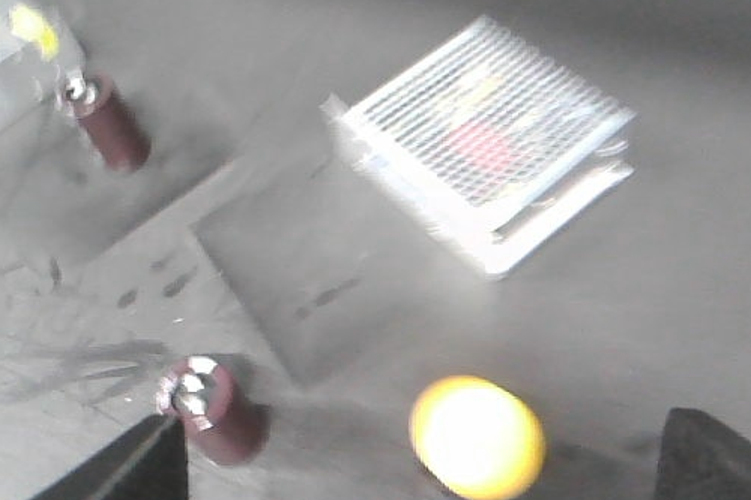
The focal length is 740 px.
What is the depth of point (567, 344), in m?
0.352
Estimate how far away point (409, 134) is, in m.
0.378
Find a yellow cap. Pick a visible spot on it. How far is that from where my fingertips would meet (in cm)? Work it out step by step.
Where the fingertips would meet: pixel (425, 466), depth ≈ 12.0 cm
Yellow cap: pixel (476, 436), depth ≈ 25.5 cm
Ahead = object depth - fingertip depth = 25.5 - 12.0 = 13.5 cm
Right of the fingertips ≈ 1.8 cm
Down from the fingertips ≈ 2.3 cm
Straight-line distance = √(ahead² + right² + down²) = √(13.5² + 1.8² + 2.3²) = 13.8 cm
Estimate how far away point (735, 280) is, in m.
0.363
